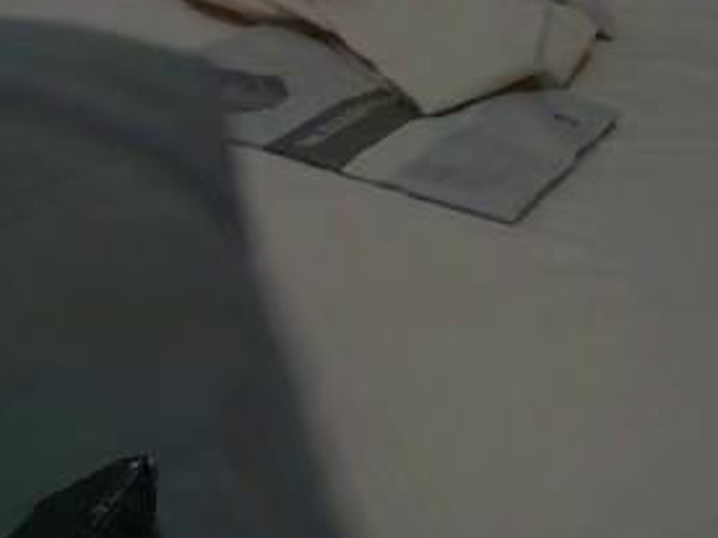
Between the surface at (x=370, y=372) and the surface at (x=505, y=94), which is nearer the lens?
surface at (x=370, y=372)
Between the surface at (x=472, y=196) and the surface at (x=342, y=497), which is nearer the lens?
surface at (x=342, y=497)
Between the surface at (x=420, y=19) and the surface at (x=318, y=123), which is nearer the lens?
surface at (x=318, y=123)
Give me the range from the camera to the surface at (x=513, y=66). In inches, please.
22.0
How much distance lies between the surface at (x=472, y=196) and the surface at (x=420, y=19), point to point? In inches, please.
7.1
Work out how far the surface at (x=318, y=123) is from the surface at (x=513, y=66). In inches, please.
4.6
